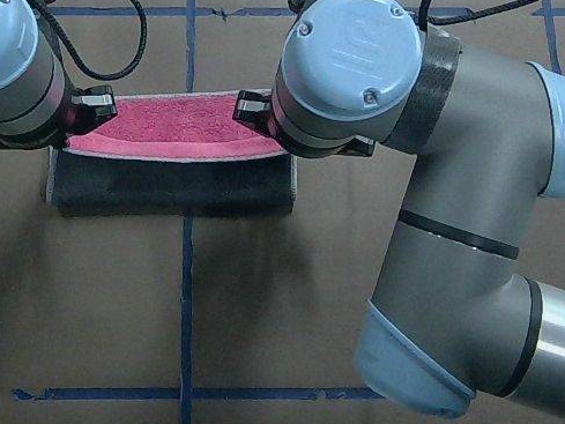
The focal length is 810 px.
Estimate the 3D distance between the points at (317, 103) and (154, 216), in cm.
37.2
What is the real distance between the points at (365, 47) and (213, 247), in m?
0.390
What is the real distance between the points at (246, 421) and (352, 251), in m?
0.191
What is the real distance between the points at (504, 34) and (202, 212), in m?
0.389
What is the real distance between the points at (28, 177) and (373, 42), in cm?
47.4
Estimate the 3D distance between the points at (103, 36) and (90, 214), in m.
0.200
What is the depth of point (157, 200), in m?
0.809
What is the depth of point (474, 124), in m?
0.477
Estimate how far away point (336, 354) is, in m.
0.769
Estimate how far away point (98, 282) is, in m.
0.792
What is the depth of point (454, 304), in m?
0.471
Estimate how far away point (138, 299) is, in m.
0.787
